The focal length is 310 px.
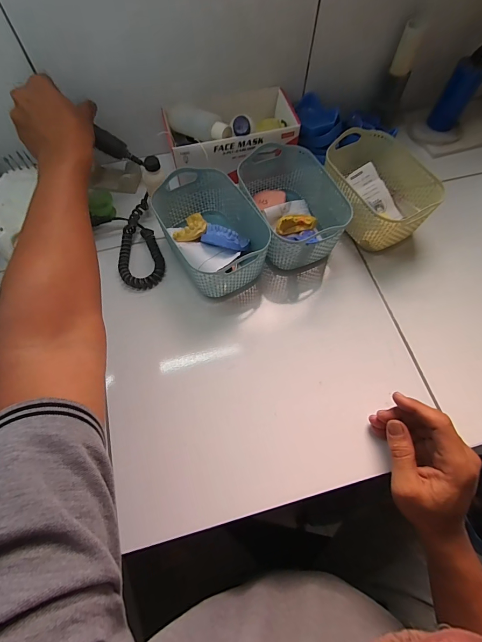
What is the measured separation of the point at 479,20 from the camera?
56.6 cm

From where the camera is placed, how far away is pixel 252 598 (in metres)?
0.351

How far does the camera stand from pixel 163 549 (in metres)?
0.543

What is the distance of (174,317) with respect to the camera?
0.469 meters

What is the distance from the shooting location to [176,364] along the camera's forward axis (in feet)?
1.370

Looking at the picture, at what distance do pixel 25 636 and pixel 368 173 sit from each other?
61.0 centimetres

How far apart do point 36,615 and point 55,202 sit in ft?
1.039

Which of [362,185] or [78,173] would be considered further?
[362,185]

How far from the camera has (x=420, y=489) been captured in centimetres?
31.5

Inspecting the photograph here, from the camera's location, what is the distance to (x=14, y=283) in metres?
0.260

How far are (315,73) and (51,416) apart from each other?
0.841 meters

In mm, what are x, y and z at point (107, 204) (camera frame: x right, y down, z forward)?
(-213, -187, 502)

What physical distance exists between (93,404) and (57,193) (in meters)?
0.220

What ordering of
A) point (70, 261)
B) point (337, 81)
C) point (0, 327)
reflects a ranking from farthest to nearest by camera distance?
point (337, 81) → point (70, 261) → point (0, 327)

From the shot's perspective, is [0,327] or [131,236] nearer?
[0,327]

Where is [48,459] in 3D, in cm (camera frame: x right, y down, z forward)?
(-11.8, 8.6, 19.4)

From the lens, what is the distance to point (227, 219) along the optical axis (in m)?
0.508

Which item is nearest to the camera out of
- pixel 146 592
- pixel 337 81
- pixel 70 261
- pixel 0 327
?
pixel 0 327

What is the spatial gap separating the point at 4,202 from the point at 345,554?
832 mm

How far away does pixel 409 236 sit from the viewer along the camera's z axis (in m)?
0.488

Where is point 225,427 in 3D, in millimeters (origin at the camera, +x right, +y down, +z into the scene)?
(-23, 157, 462)

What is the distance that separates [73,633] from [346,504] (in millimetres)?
608

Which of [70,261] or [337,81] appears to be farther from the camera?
[337,81]
